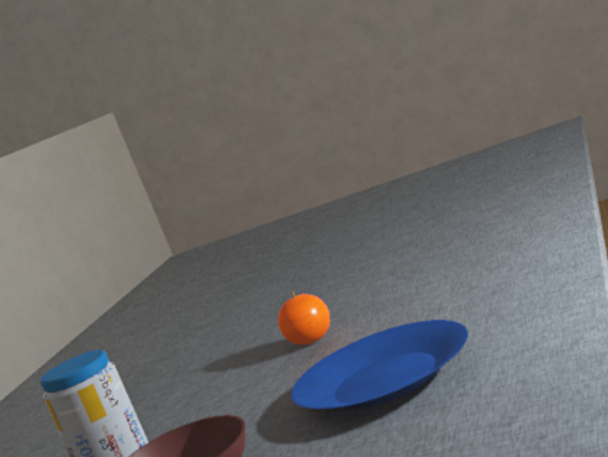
1. Measure the plate seen at (379, 365) to the jar seen at (92, 415), straight line. (in centimeters) Format: JSON
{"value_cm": 33.5}
2. How far do you reckon the point at (172, 440) is from the point at (337, 374) in centimeters? Format: JSON
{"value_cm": 21.2}
3. For this image, determine the depth of the plate seen at (379, 365). (in centimeters) Format: JSON
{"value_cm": 118.6}
4. Say the depth of the jar seen at (92, 415). (in centimeters) Format: JSON
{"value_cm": 114.6}
5. Would you say the point at (188, 365) sits under 310 centimetres away from the camera? Format: JSON
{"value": true}
6. Distance of the point at (457, 340) from the lens in centimeters? Format: JSON
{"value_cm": 112.7}
7. Is the point at (172, 440) more than 60 centimetres from where the picture was taken? Format: JSON
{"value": true}
8. distance from the point at (457, 340) to the point at (320, 289) in centimeters? Format: JSON
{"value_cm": 54.4}
